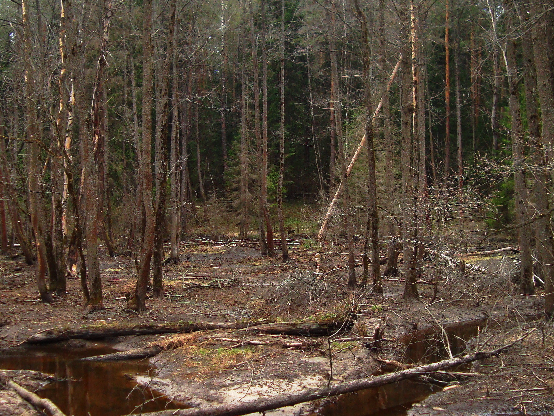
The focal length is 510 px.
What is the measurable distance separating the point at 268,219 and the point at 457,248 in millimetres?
10539

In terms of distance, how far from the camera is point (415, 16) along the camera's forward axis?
1347 centimetres

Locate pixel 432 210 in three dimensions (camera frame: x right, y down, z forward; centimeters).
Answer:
(360, 6, 1176)

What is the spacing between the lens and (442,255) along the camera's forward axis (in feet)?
42.0

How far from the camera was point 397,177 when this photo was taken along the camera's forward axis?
88.6 feet

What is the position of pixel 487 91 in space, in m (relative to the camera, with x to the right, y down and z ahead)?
(12.35, -6.80, 29.73)

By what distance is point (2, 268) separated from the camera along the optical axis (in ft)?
54.7

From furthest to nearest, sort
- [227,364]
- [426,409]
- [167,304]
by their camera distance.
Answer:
1. [167,304]
2. [227,364]
3. [426,409]

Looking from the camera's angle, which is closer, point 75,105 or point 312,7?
point 75,105

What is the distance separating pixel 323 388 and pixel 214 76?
34056 mm

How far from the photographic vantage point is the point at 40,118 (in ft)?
47.1

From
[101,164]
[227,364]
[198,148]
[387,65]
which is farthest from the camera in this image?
[198,148]

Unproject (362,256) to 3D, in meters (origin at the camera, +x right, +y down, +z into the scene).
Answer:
(2.50, 1.40, 14.80)

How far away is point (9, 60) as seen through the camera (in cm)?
1449

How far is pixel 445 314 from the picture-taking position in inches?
484

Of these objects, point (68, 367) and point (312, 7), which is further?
point (312, 7)

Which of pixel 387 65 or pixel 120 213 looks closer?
pixel 387 65

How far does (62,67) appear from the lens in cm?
1326

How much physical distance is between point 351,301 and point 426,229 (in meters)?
2.40

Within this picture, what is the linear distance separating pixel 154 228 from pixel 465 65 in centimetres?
2840

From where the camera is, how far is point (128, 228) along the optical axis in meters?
24.0

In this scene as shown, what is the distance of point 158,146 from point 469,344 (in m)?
7.55

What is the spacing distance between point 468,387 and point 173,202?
46.9ft
